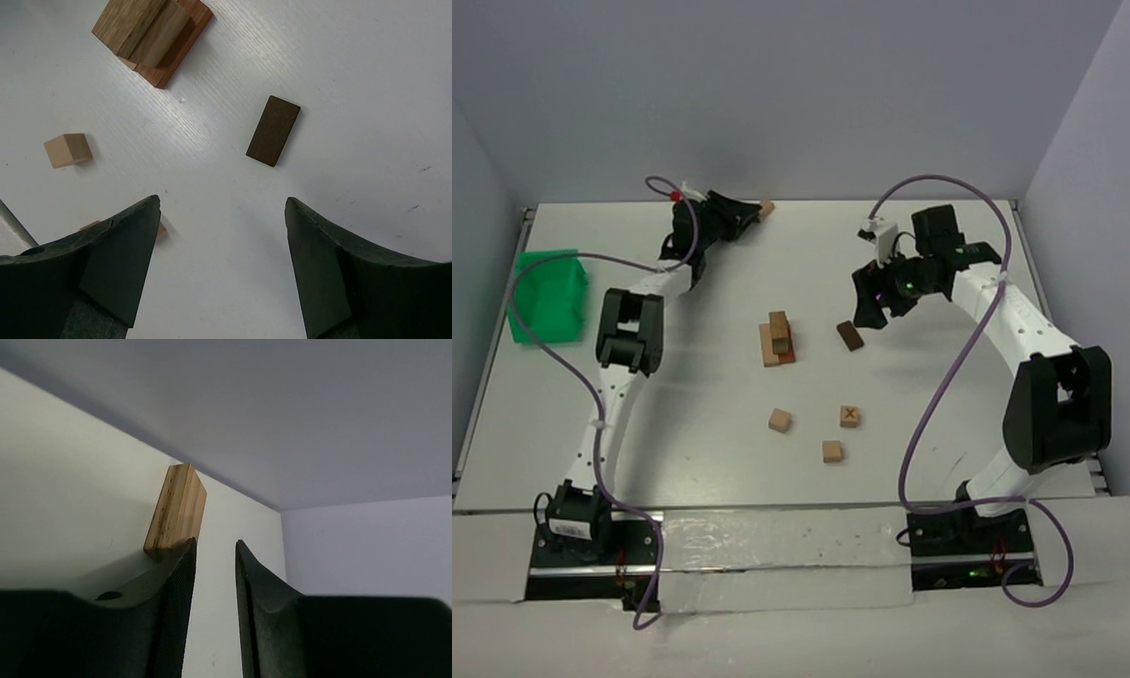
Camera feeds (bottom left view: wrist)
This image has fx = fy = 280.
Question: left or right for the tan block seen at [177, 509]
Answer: For the tan block seen at [177, 509], it's left.

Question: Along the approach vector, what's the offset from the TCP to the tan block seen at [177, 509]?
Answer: Around 1.3 cm forward.

